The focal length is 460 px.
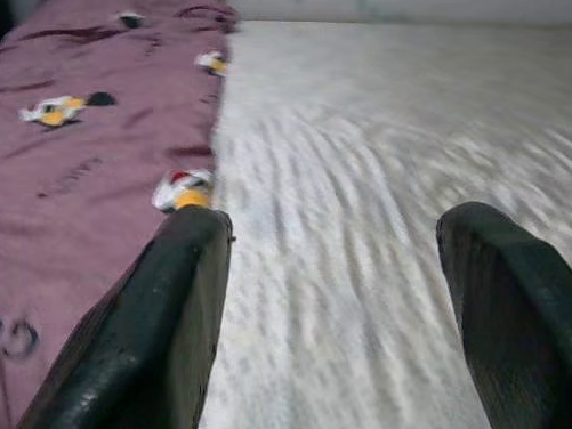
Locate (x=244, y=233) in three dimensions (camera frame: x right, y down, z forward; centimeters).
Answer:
(-4.4, 2.0, 50.2)

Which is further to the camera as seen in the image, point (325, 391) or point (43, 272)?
point (43, 272)

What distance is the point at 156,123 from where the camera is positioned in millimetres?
668

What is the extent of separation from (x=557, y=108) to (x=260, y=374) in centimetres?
75.6

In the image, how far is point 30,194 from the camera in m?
0.519

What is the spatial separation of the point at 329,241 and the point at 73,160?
337 millimetres

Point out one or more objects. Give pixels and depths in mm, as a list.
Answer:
- blanket (58, 148): 610 mm

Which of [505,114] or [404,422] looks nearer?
[404,422]

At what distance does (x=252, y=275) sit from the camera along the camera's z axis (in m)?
0.449

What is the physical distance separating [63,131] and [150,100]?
0.471ft

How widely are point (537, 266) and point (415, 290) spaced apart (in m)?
0.384

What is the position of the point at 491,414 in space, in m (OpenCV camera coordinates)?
(0.035, 0.034, 0.080)

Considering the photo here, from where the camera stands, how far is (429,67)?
99.4cm

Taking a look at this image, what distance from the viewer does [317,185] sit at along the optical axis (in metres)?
0.586

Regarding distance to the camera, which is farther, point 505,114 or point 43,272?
point 505,114

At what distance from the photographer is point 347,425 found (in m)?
0.330

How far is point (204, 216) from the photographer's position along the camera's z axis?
0.089 m

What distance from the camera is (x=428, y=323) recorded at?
15.98 inches
